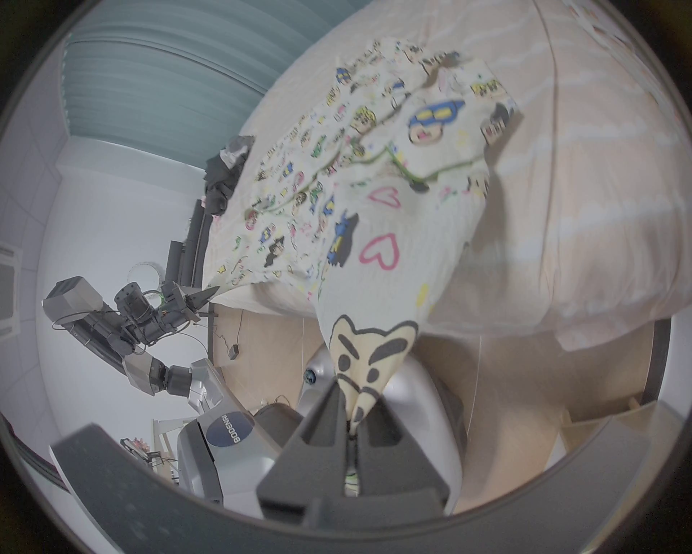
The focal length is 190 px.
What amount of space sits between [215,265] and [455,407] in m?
1.035

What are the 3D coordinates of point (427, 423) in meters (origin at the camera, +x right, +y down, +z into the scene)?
(0.163, 0.292, 0.294)

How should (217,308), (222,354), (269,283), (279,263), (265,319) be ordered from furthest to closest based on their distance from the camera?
(217,308) → (222,354) → (265,319) → (269,283) → (279,263)

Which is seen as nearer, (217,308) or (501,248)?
(501,248)

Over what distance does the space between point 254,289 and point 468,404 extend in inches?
26.26

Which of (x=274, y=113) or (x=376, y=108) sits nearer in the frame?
(x=376, y=108)

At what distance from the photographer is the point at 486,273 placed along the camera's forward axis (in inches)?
5.05

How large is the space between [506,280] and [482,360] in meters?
0.451

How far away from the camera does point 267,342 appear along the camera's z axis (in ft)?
3.940

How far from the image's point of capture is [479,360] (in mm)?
424

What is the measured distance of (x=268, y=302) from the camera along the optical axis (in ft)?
1.360

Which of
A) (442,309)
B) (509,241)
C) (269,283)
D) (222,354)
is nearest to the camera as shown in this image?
(509,241)

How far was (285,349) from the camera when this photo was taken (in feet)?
3.426

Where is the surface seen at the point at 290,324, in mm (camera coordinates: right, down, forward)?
(-323, 277, 1049)

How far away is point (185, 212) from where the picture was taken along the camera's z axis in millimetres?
1963

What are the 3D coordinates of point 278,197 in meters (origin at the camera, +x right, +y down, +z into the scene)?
(-0.147, -0.177, 0.380)

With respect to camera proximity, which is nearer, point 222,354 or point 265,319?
point 265,319

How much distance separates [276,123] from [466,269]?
0.782 meters

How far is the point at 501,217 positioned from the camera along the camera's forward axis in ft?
0.391

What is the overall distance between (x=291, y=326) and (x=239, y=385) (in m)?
1.141

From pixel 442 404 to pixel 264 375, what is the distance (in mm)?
1277

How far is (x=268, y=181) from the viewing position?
449 mm

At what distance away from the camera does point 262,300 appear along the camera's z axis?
1.393ft
